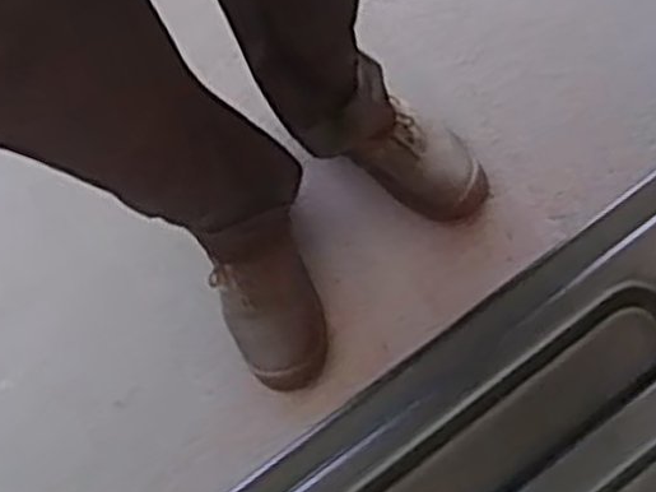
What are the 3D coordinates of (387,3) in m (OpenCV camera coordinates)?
(0.086, -0.333, 1.289)

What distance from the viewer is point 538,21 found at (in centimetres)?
129.4

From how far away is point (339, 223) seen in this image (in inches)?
48.78

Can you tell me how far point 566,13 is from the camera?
1294 millimetres

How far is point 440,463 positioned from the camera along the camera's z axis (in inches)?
18.87

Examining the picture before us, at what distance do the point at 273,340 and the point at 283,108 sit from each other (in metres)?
0.313

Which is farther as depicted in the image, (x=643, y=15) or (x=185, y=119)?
(x=643, y=15)

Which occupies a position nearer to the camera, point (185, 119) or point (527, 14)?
point (185, 119)

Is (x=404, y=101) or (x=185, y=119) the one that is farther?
(x=404, y=101)

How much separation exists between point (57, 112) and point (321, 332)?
0.548 m

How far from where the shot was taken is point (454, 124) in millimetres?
1248

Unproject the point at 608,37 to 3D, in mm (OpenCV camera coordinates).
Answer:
(399, -302, 1278)

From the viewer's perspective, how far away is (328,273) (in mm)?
1240

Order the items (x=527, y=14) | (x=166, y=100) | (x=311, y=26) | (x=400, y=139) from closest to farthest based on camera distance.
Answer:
(x=166, y=100), (x=311, y=26), (x=400, y=139), (x=527, y=14)

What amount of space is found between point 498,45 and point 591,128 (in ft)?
0.583

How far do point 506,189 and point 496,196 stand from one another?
0.019 m

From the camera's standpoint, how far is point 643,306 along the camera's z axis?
437mm

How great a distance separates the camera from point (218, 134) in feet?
3.115

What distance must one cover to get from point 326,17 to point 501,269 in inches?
16.90

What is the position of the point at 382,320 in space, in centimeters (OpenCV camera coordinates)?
(7.4, 9.8, 122.5)

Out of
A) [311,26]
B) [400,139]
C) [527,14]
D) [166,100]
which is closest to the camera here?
[166,100]

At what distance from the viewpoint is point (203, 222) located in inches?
44.58

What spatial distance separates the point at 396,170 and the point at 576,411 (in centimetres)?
73.8
